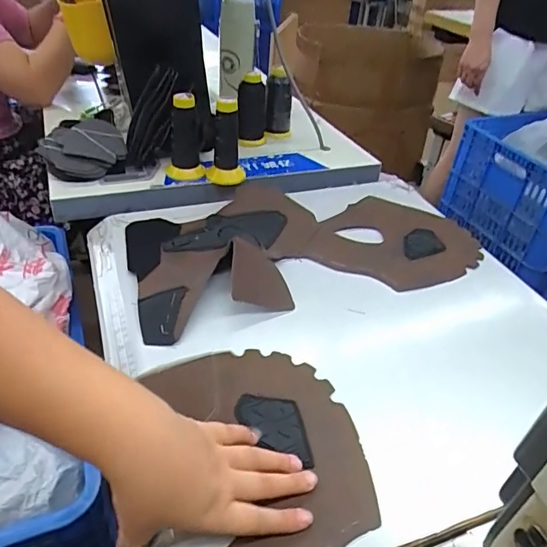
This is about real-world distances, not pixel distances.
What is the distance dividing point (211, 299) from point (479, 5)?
113.0 centimetres

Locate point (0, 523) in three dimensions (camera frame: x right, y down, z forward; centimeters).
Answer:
(-27.2, 25.0, 48.4)

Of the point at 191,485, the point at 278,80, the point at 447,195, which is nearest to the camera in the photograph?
the point at 191,485

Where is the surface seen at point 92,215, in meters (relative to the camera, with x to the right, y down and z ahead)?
(-0.257, -0.082, 0.685)

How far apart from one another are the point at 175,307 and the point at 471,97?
123.1 cm

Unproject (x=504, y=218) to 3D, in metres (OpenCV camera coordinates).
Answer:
(0.581, -0.138, 1.221)

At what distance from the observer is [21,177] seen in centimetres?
98.2

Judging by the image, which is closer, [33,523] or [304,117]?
[33,523]

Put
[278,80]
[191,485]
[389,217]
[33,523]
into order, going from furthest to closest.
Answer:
[278,80], [389,217], [33,523], [191,485]

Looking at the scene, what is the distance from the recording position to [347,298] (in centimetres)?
57.1

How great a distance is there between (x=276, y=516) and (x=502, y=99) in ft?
4.596

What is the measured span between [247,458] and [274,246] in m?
0.301

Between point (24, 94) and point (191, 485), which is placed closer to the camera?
point (191, 485)

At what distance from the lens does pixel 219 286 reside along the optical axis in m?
0.552

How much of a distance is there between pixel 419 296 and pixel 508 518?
37.1cm

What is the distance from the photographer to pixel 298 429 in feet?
1.394

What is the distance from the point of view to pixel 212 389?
0.439 m

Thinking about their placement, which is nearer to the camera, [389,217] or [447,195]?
[389,217]

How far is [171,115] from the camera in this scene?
2.292 feet

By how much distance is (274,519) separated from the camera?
352 mm

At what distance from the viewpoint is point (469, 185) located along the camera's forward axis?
52.16 inches

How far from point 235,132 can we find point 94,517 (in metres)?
0.529

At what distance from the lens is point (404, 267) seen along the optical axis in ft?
2.047
